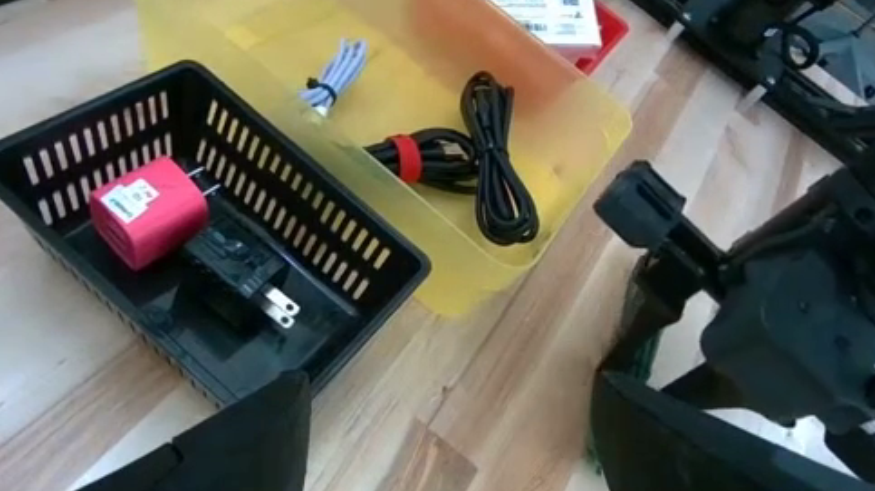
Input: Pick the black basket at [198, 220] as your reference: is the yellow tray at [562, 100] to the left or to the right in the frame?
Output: Right.
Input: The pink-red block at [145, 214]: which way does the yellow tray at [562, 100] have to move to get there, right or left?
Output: Left.
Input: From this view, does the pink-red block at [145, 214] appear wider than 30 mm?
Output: Yes.
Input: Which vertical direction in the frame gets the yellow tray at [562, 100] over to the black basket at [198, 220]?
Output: Down.
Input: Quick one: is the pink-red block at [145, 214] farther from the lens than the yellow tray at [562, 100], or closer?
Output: Closer.
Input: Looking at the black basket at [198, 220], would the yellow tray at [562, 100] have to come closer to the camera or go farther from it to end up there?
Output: Closer.
